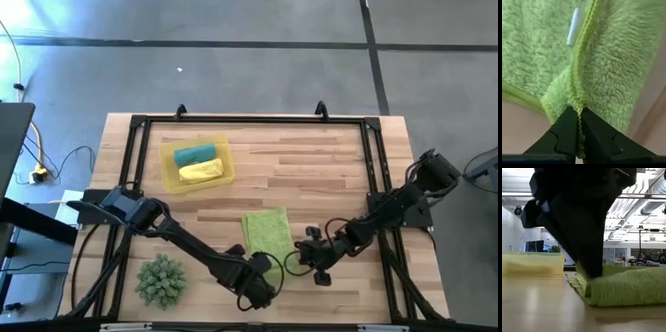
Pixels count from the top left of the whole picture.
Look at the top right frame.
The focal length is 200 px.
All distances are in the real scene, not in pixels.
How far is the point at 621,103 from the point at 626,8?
61 mm

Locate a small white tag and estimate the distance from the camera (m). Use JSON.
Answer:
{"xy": [573, 26], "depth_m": 0.124}

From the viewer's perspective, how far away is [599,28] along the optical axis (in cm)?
12.6

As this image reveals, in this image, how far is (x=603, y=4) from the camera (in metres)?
0.126

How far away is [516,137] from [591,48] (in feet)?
0.241

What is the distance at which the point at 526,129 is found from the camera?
121 millimetres

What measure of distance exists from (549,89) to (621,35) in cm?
5.6

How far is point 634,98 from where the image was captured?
0.128 meters

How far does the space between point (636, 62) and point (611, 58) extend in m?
0.017

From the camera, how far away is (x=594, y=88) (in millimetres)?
121

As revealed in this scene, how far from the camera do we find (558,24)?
0.124m

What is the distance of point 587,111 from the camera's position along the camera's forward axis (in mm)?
97

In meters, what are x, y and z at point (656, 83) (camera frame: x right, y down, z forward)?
(0.047, 0.001, 0.131)

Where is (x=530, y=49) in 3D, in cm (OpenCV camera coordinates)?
(-3.4, -2.1, 12.1)

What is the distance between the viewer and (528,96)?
11.9 cm
